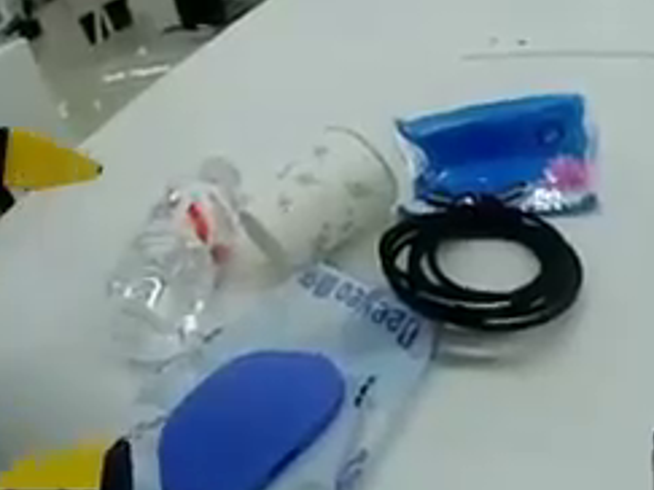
One person says the paper cup is left of the blue tissue pack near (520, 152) in the camera view; another says right. Which word did the correct person use: left or right? Left
Pushed sideways the long way to the frame's border, which border does the blue tissue pack hit, right or left? Left
